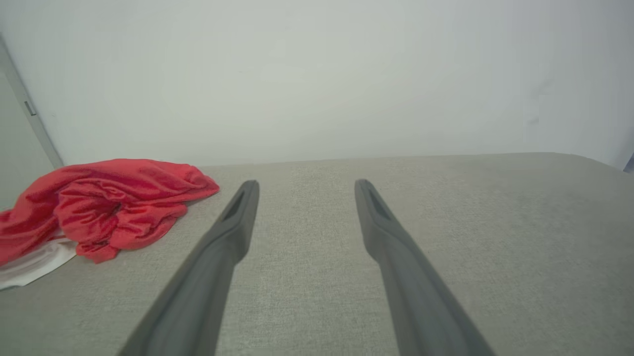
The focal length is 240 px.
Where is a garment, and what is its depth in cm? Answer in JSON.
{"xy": [111, 200], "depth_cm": 27.1}
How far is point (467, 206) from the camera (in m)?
0.335
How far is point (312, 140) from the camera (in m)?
0.672
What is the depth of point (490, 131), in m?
0.711
